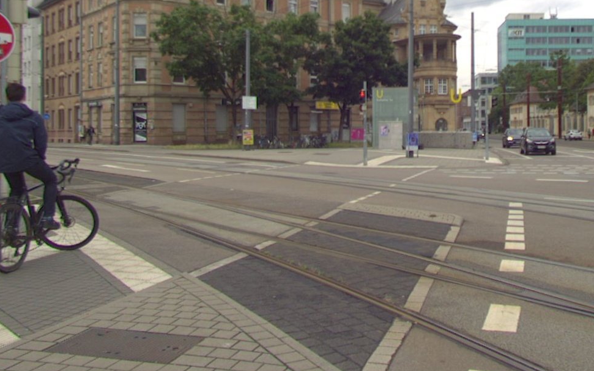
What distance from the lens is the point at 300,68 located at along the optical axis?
52.0 meters

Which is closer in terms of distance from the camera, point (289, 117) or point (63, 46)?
point (289, 117)

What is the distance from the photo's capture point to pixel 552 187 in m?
14.7

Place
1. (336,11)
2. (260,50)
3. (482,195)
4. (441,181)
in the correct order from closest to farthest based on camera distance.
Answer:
(482,195) → (441,181) → (260,50) → (336,11)

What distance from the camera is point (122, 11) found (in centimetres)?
5041

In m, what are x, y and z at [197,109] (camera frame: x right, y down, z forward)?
(-8.33, -6.41, 52.99)

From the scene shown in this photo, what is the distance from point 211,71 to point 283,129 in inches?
561

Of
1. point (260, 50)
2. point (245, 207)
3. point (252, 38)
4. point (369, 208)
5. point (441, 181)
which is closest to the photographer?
point (369, 208)

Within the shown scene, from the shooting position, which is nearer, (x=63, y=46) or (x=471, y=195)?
(x=471, y=195)

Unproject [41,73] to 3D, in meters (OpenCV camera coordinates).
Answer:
(-26.45, -11.58, 66.45)

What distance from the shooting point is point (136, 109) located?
5088cm

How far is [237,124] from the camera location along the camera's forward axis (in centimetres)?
5539

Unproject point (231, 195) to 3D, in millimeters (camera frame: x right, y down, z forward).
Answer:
(-1402, 185, 13719)

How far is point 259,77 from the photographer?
50.2m

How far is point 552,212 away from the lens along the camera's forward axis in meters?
10.4

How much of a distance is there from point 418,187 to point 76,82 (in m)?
52.3

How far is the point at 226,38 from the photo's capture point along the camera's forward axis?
44936 millimetres

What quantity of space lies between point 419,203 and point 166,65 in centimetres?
3535

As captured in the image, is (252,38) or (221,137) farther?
(221,137)

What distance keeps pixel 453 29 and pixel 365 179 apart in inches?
2495

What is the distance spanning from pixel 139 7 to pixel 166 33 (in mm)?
8374

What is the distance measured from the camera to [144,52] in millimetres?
50262

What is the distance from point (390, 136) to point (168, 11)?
22.7 metres
